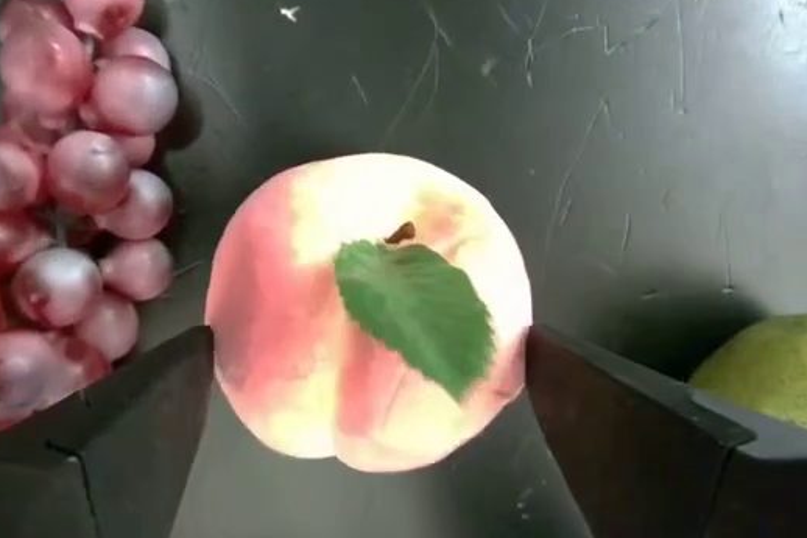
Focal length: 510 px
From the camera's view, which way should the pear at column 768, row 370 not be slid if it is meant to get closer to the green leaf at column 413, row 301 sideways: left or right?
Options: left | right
right
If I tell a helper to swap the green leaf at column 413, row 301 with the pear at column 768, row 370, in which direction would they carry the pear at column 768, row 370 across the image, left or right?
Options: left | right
left
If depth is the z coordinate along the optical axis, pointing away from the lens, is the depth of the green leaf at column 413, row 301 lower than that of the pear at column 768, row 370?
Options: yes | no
yes
